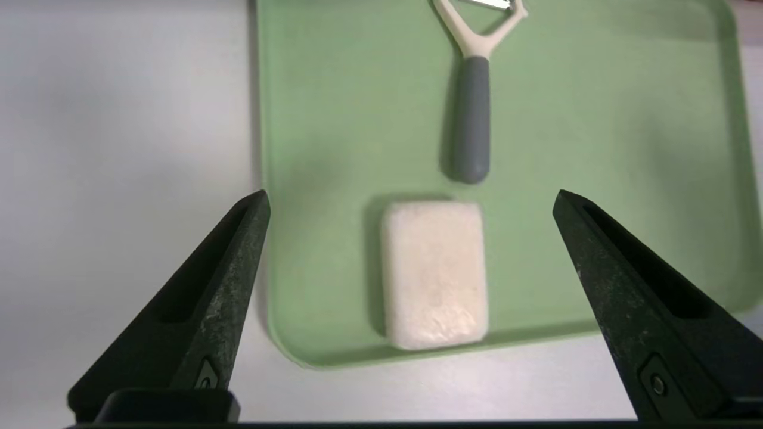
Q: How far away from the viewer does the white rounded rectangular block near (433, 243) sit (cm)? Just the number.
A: 23
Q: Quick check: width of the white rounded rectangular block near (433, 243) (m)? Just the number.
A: 0.06
